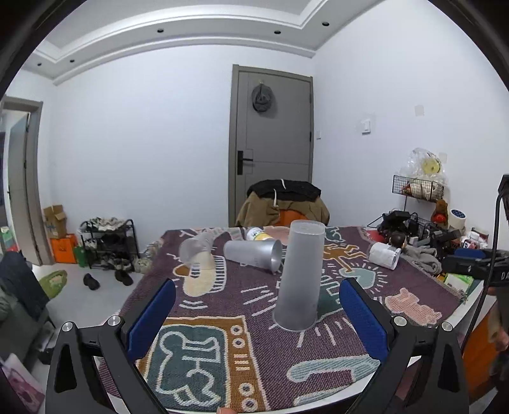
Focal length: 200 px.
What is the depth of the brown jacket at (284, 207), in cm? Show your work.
True span ≈ 57.9 cm
Endpoints: (240, 209), (326, 207)
Span in pixels = √((326 - 240)² + (209 - 207)²) = 86 px
Distance = focal length · true span / span in pixels = 200 · 57.9 / 86 = 134.7 cm
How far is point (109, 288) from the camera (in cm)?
135.4
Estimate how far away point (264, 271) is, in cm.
50.1
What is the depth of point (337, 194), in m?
1.595
